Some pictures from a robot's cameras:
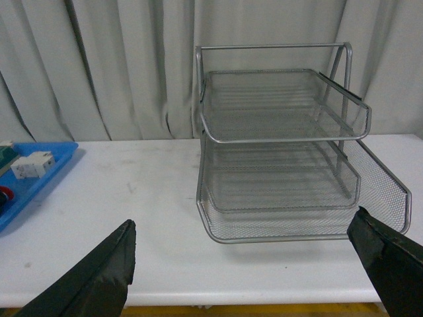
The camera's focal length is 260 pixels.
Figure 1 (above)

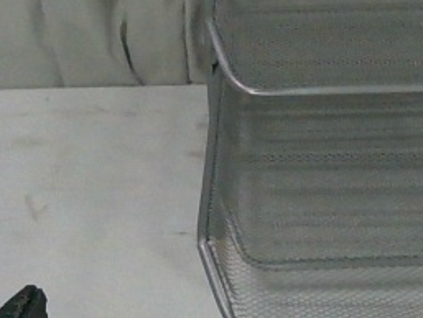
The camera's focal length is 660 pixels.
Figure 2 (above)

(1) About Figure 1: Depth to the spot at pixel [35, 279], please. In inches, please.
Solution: Around 15.0 in
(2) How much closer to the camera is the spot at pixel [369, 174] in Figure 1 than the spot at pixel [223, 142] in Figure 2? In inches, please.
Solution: 3.7 in
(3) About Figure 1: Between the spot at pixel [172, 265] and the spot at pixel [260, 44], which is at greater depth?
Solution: The spot at pixel [260, 44]
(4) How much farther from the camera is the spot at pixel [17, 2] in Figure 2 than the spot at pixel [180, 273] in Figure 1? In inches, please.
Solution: 11.6 in
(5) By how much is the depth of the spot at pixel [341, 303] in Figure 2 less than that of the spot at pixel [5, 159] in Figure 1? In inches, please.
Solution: 12.1 in
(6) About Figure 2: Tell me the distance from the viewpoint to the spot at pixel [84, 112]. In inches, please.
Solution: Around 27.8 in
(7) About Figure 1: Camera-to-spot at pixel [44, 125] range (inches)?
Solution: Around 27.9 in
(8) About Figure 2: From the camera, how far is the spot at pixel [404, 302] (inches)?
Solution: Around 14.7 in
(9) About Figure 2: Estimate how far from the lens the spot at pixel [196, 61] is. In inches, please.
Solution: Around 28.2 in
